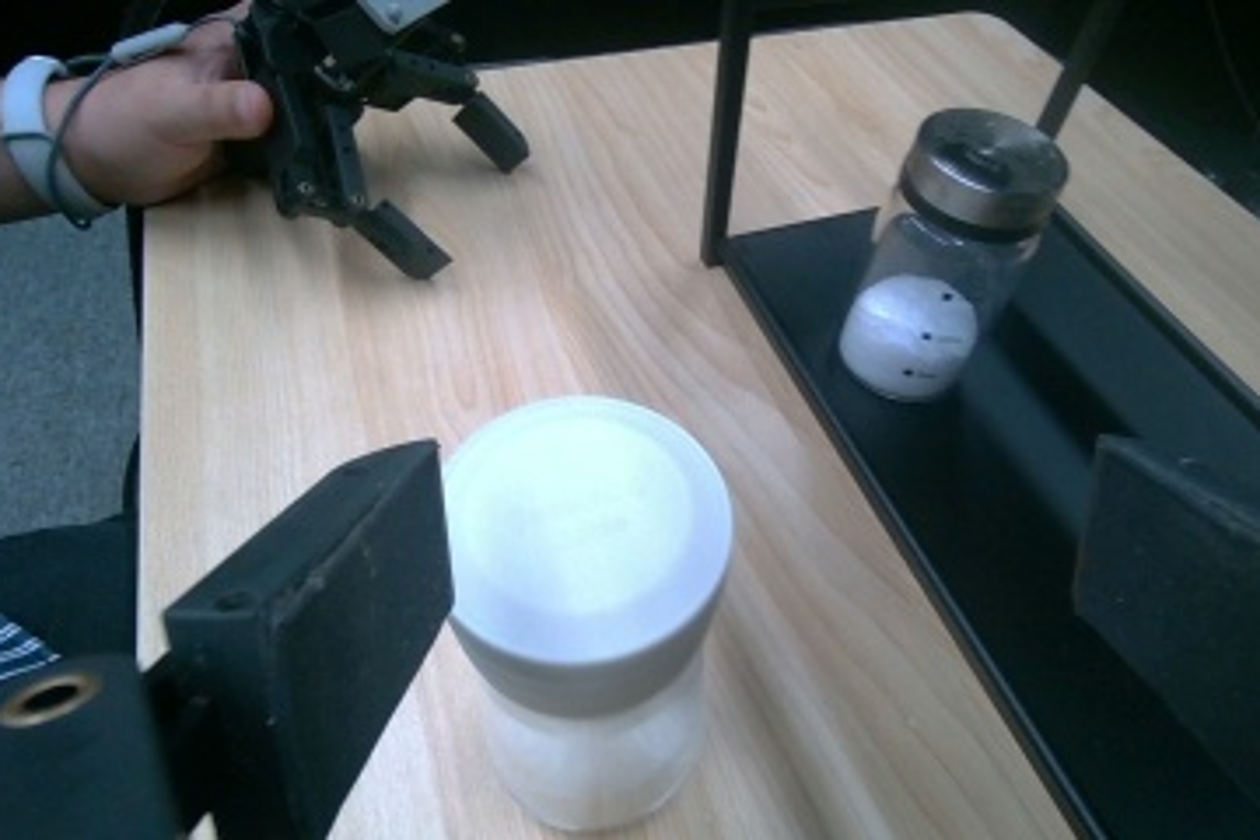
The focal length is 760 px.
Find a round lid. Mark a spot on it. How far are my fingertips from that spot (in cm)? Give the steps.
Where the fingertips would meet: at (751, 479), depth ≈ 11.2 cm
Round lid: at (985, 176), depth ≈ 25.3 cm
Ahead = object depth − fingertip depth = 25.3 − 11.2 = 14.1 cm
Right of the fingertips ≈ 9.0 cm
Down from the fingertips ≈ -9.1 cm
Straight-line distance = √(ahead² + right² + down²) = √(14.1² + 9.0² + (-9.1)²) = 19.0 cm
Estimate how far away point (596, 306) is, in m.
0.367
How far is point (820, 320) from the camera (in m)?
0.356
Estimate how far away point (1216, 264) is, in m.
0.431
